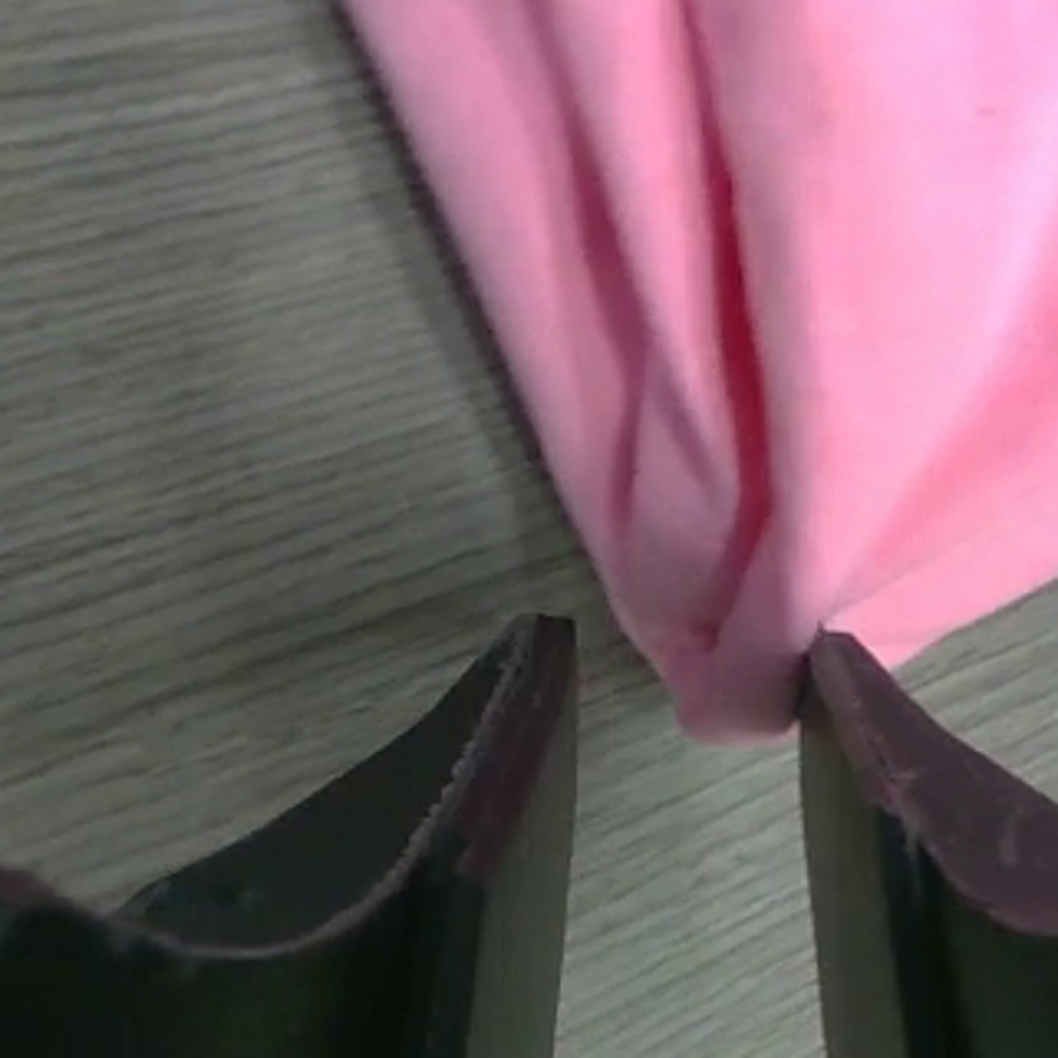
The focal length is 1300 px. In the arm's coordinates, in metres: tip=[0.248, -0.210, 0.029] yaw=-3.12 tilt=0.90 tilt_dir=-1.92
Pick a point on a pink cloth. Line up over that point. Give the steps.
Pink cloth: pixel (964, 117)
Spot straight below the gripper: (678, 650)
Offset right in the image ≈ 0.022 m
Offset up in the image ≈ 0.059 m
Image right, in the arm's axes = (cos(yaw), sin(yaw)) = (cos(-3.12), sin(-3.12)) = (-1.000, -0.022)
Image up, in the arm's axes = (-sin(yaw), cos(yaw)) = (0.022, -1.000)
Move = offset right × image right + offset up × image up = 0.022 × (-1.000, -0.022) + 0.059 × (0.022, -1.000) = (-0.021, -0.059) m
Target = tip + move = (0.248, -0.210) + (-0.021, -0.059) = (0.227, -0.269) m
Distance to move = √((-0.021)² + (-0.059)²) = 0.063 m
Lined up to begin with (within 0.02 m)? 0.063 ≥ 0.02, so no
